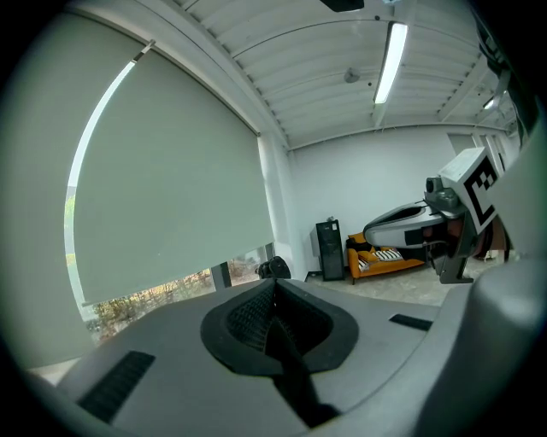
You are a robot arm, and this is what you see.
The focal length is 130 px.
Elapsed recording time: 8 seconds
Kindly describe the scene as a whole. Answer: A fisheye camera looks over a grey and black gripper into a bright room with a white ceiling and a long ceiling light. Large greyish-green blinds cover most of the windows on the left, while a second robotic device bearing a black-and-white marker extends from the right. An orange sofa with cushions and a tall black cabinet-like object stand near the far wall.
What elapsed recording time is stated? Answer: 8 seconds
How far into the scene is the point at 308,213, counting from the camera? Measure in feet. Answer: That's 9.5 feet.
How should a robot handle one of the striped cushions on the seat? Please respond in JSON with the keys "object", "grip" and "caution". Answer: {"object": "striped cushion", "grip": "Close the jaws gently on an edge or corner of the fabric and lift slowly.", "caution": "Avoid pulling hard on the cover, and keep clear of the seat frame."}
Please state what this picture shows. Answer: The picture shows a wide-angle view of a white-walled room with large window blinds, a robotic gripper in the foreground and another robotic device on the right.
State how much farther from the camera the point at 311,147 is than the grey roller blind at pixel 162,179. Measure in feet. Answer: The point at 311,147 is 7.6 feet farther back.
